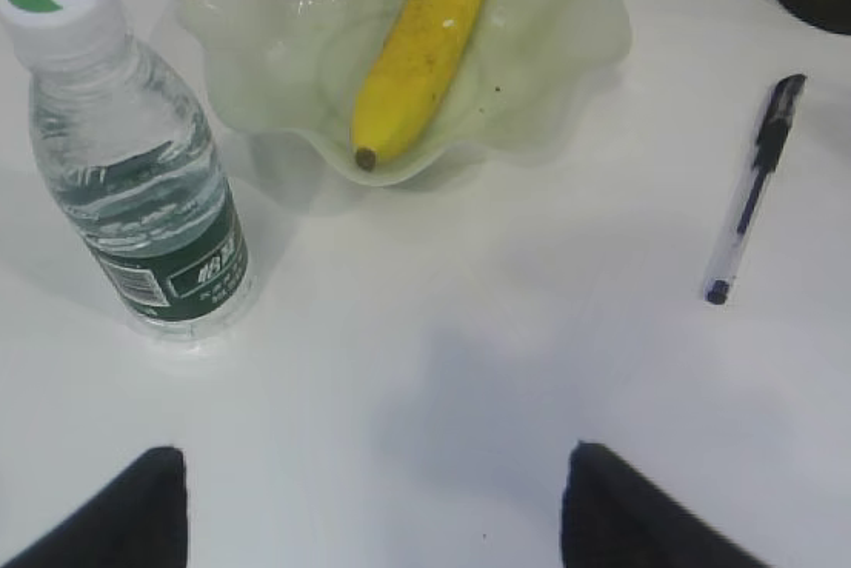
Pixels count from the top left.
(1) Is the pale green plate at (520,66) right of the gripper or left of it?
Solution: Right
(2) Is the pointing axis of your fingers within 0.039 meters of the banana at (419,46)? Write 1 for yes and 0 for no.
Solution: 0
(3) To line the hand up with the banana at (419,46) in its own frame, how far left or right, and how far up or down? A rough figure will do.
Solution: 0.03 meters right, 0.05 meters up
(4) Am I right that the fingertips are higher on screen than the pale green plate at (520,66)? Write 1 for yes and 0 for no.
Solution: 0
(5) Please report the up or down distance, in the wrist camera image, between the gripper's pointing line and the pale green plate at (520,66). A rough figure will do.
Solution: 0.04 meters up
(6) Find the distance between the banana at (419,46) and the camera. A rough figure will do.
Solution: 0.38 meters
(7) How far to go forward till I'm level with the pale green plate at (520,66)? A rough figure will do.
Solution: 0.33 meters
